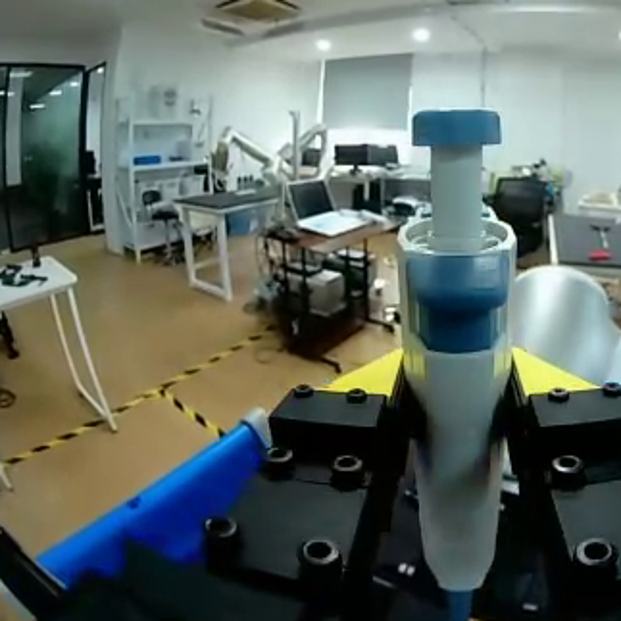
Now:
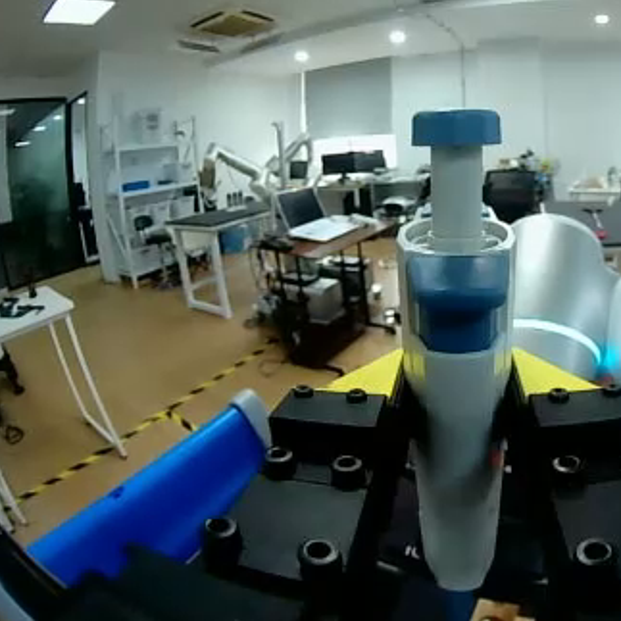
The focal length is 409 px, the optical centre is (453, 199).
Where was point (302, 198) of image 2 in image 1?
[313, 190]
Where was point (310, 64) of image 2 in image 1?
[331, 54]
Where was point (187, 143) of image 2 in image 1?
[202, 122]
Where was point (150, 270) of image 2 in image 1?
[155, 244]
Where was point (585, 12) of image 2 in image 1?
[610, 27]
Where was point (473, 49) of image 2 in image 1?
[496, 53]
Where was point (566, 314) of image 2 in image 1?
[569, 358]
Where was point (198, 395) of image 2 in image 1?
[193, 375]
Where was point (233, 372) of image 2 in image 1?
[229, 355]
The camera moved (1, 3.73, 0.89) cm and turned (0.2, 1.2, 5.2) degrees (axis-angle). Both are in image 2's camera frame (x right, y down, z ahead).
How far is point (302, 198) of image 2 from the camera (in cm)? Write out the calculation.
Match in image 1: (313, 190)
Lens distortion: too large to triangulate
Estimated depth ~ 233.2 cm
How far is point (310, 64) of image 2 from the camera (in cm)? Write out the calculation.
Match in image 1: (331, 54)
Lens distortion: too large to triangulate
Estimated depth ~ 562.2 cm
